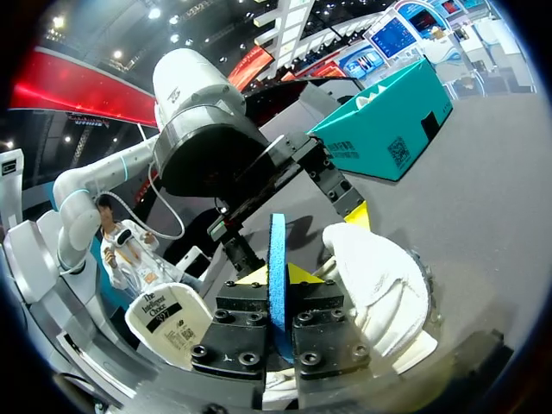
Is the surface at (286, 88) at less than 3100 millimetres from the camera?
Yes.
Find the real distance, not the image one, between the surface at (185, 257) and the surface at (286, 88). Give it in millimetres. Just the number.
2683
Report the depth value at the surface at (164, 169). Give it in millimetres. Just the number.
93
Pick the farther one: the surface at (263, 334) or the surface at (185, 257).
surface at (185, 257)
